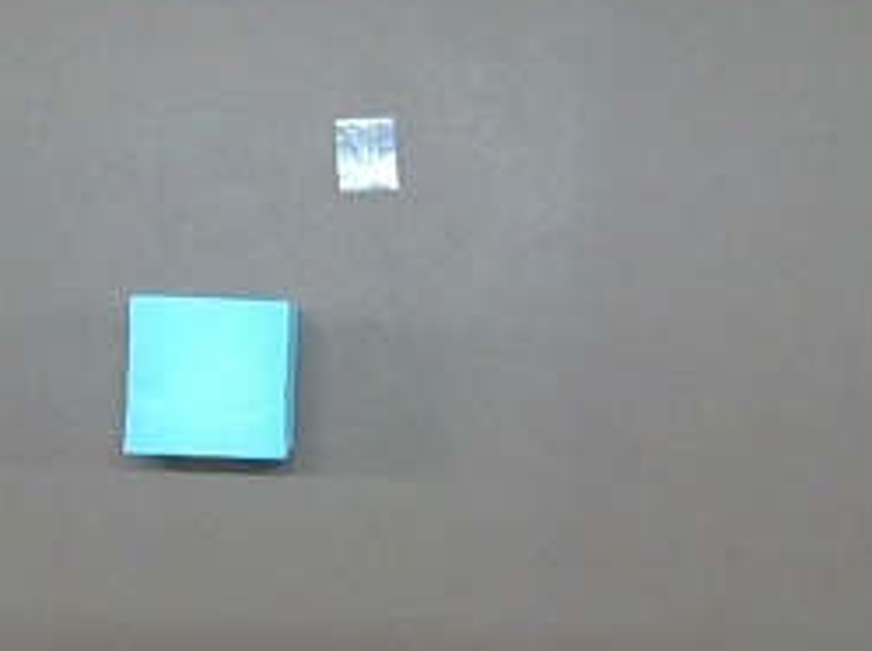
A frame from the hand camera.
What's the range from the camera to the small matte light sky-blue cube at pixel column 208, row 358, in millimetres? 516
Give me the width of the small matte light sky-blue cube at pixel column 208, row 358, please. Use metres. 0.063
